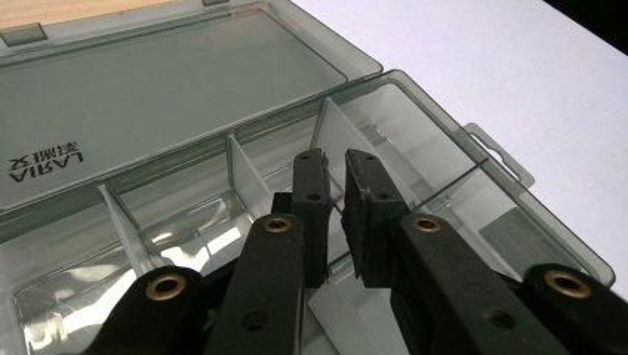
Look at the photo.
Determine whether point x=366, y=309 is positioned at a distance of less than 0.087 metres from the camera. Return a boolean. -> False
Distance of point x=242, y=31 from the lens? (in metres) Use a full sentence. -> Point x=242, y=31 appears at a camera distance of 0.218 metres.
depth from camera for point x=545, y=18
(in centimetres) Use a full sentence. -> Point x=545, y=18 has a depth from the camera of 33.0 centimetres.
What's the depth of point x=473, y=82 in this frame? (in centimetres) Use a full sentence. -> From where the picture was taken, point x=473, y=82 is about 24.6 centimetres away.
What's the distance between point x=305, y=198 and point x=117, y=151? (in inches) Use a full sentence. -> The estimated distance from point x=117, y=151 to point x=305, y=198 is 4.5 inches.
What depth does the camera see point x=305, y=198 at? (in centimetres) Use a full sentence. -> The camera is separated from point x=305, y=198 by 8.2 centimetres.
